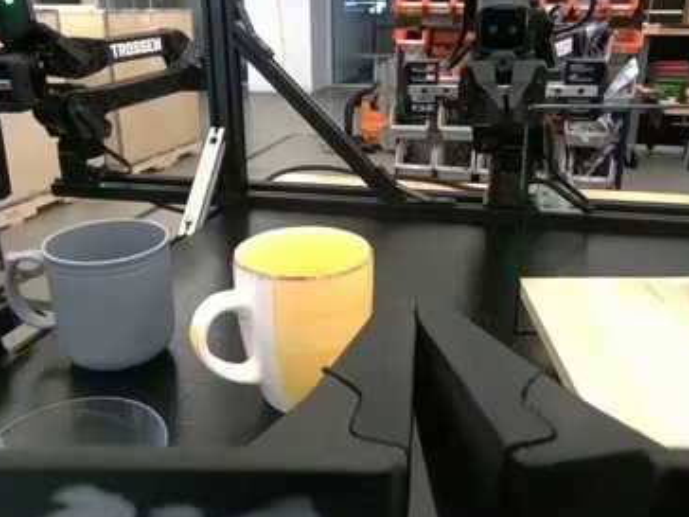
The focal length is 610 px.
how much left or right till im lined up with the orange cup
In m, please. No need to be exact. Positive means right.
-0.04
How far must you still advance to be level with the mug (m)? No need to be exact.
0.27
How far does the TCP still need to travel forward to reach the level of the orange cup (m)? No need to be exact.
0.21
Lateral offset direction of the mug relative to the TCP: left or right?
left
